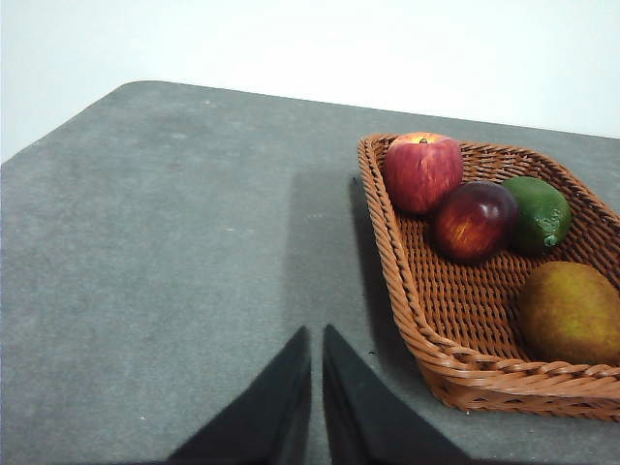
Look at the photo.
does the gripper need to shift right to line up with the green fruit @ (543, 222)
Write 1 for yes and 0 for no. 1
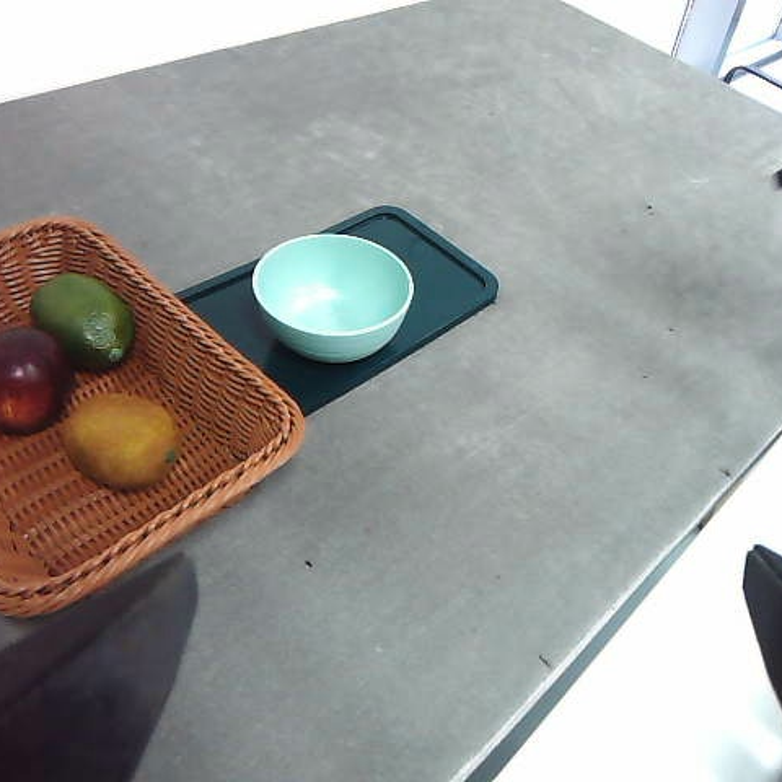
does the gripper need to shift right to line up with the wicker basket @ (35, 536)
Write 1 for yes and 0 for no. 0
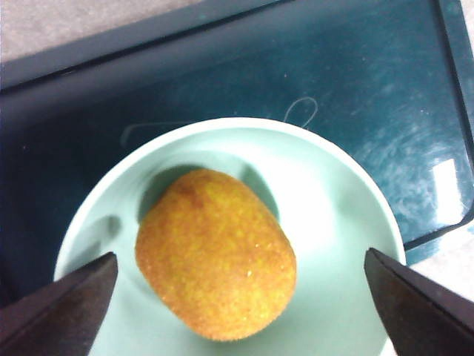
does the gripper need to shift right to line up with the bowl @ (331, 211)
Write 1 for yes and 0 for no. 1
